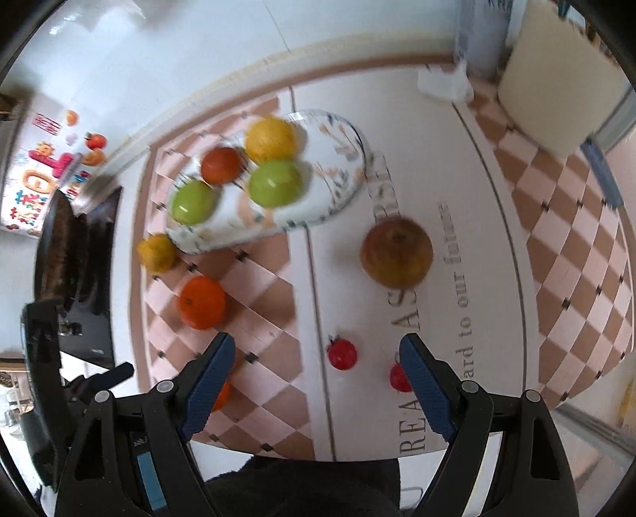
Distance between the spot at [166, 333] and the spot at [485, 97] please
In cm, please. A rough figure will do. Say it as you would aloud.
Answer: Sixty centimetres.
Distance of the spot at [428, 202] relative to the spot at [265, 407]? In cm, please. A rough figure will do. Say it as you would aloud.
Answer: Thirty centimetres.
Give me the depth of the spot at [166, 333]. In cm, please. A rough figure will do. Say it as you would aloud.
Answer: Thirty-one centimetres.
